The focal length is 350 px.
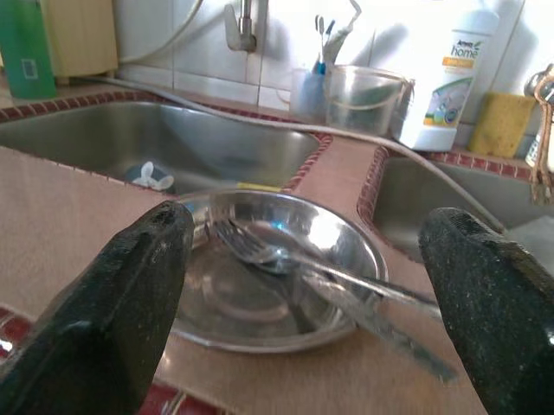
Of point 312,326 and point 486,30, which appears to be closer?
point 312,326

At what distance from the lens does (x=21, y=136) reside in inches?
18.87

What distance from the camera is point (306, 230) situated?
0.795ft

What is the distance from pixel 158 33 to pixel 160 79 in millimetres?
88

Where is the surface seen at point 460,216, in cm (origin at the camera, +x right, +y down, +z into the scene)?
(4.8, 0.4, 9.2)

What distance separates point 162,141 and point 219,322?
1.780ft

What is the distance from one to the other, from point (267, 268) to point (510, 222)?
45.9cm

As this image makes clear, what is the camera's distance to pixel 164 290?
0.256 feet

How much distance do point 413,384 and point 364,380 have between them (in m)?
0.023

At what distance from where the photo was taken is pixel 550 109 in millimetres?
470

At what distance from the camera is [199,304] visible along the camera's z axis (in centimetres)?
19.3

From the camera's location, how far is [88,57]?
633 millimetres

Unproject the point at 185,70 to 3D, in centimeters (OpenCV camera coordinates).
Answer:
(-18.2, -26.4, 69.3)

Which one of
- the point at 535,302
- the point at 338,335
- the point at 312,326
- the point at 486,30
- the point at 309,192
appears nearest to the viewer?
the point at 535,302

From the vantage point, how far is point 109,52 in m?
0.682

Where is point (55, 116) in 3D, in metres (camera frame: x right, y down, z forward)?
(-0.333, -0.131, 0.523)

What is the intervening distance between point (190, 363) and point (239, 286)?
0.206ft

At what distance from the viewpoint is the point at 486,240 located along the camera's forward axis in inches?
3.07

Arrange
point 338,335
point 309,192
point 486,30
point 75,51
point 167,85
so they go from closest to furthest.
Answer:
point 338,335, point 309,192, point 486,30, point 75,51, point 167,85

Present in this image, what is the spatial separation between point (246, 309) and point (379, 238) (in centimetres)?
12.7

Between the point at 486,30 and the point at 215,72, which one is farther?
the point at 215,72

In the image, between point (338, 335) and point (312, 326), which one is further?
point (312, 326)

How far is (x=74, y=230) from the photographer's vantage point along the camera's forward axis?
0.239 metres
